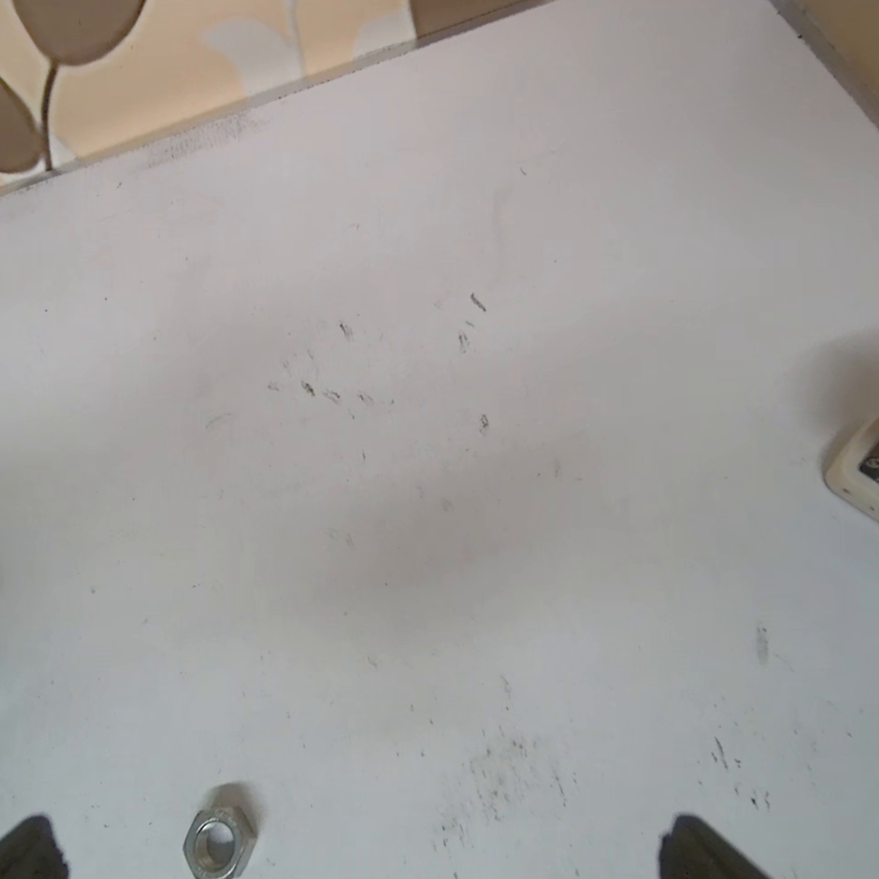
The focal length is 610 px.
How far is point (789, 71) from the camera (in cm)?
34.0
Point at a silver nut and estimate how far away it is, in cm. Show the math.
Pixel: (224, 837)
Edges: (184, 844), (253, 844)
Size in pixels = 253 - 184 = 69 px
True size ~ 2.7 cm
Distance = focal length * true size / size in pixels = 610 * 2.7 / 69 = 23.9 cm
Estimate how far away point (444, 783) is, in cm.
23.9
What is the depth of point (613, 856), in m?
0.220
